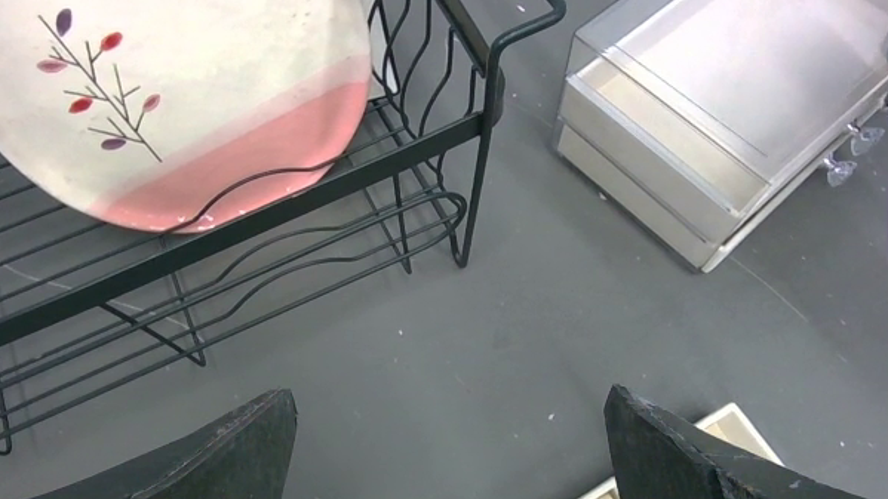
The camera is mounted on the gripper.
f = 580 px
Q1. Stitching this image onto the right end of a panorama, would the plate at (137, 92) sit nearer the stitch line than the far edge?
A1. Yes.

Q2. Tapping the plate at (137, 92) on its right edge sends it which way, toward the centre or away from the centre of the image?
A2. Away from the centre.

